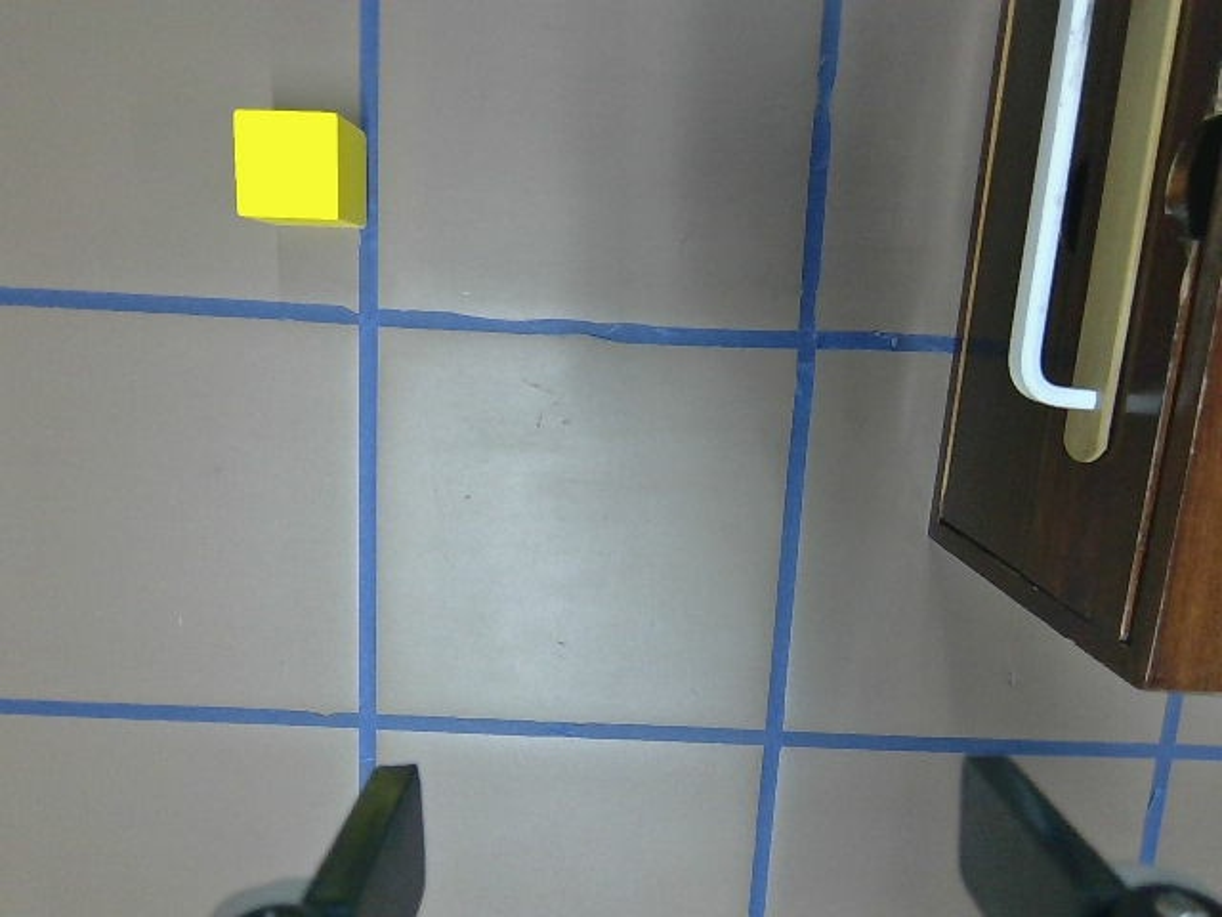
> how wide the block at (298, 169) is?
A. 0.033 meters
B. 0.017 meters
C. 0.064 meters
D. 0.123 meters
C
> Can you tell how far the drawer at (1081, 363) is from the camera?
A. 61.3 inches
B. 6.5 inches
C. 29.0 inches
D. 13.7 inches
D
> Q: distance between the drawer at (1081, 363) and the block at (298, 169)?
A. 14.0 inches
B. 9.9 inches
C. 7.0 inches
A
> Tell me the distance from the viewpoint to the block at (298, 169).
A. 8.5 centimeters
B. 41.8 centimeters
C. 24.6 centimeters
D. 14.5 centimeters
B
